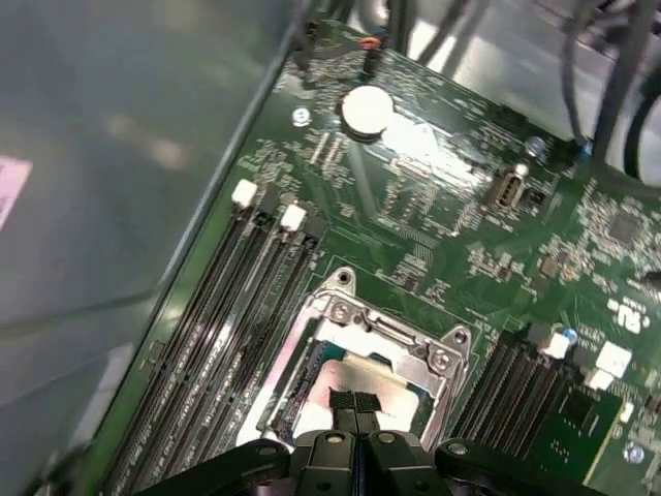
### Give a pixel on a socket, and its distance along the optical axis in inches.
(384,329), 6.7 inches

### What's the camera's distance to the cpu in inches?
6.6

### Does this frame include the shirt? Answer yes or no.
no

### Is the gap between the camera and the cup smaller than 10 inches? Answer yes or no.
not in this picture

